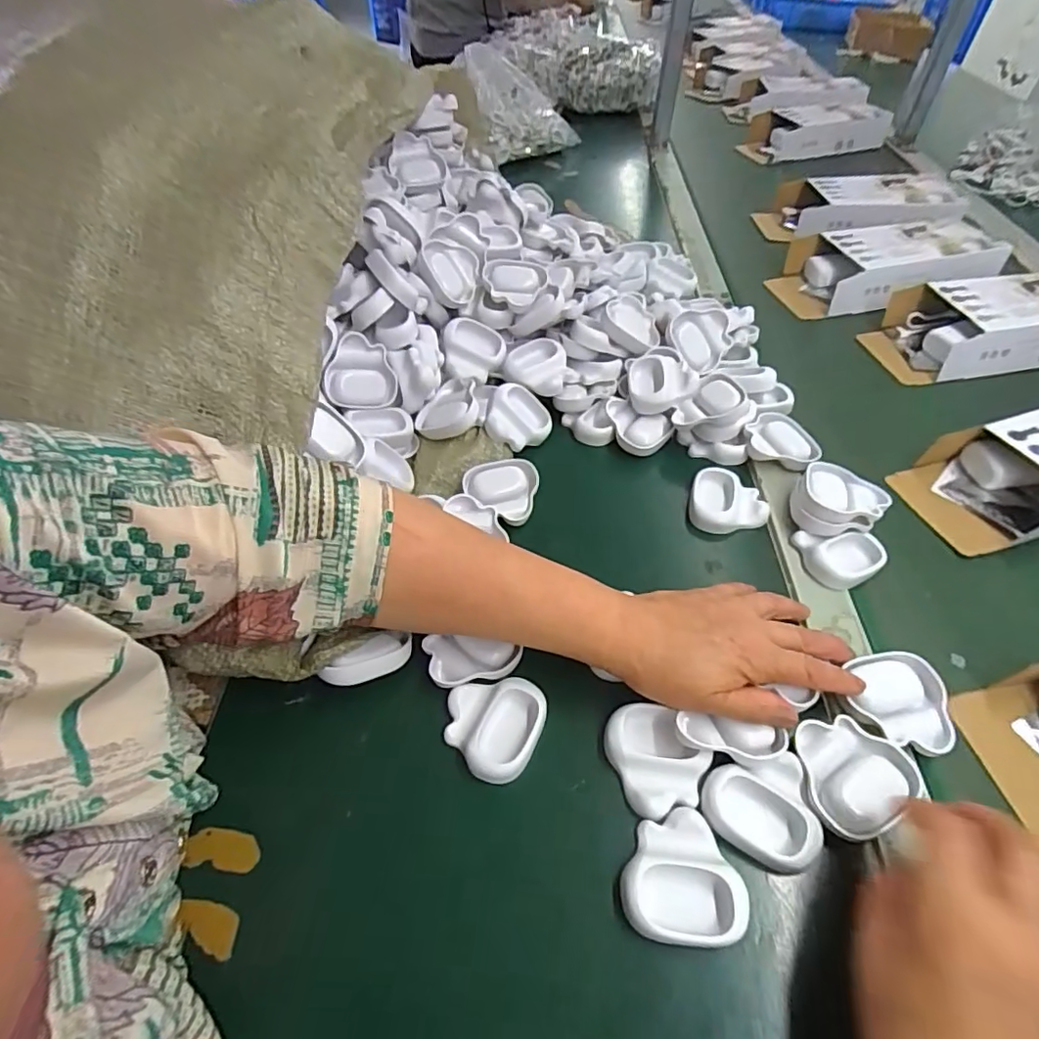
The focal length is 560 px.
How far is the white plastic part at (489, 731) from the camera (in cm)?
35.6
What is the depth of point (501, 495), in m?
0.48
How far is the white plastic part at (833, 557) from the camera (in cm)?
43.1
